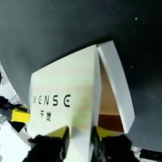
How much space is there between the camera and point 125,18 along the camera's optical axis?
0.106 meters

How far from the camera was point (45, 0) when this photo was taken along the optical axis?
0.153 metres

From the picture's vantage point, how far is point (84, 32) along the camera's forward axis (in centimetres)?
15.0

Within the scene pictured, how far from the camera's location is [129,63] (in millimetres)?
135

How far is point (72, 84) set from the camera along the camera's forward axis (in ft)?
0.466

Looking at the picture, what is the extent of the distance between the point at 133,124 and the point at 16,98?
2.235 metres

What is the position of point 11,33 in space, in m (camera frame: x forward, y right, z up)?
(0.289, -0.240, 0.169)

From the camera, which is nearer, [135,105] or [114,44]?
[114,44]

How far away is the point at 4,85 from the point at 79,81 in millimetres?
3238

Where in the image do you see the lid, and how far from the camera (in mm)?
(62,93), 156 mm

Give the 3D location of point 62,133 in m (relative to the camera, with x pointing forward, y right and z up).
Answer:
(0.086, -0.016, -0.047)

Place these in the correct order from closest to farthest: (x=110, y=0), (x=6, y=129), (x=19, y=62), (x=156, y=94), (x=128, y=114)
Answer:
(x=110, y=0)
(x=156, y=94)
(x=128, y=114)
(x=19, y=62)
(x=6, y=129)

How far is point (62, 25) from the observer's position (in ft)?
0.542

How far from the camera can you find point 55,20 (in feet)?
0.550

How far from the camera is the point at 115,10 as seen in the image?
0.354 ft

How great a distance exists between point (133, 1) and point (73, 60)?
0.375 ft

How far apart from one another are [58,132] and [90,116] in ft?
0.134

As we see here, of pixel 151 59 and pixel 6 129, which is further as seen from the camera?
pixel 6 129
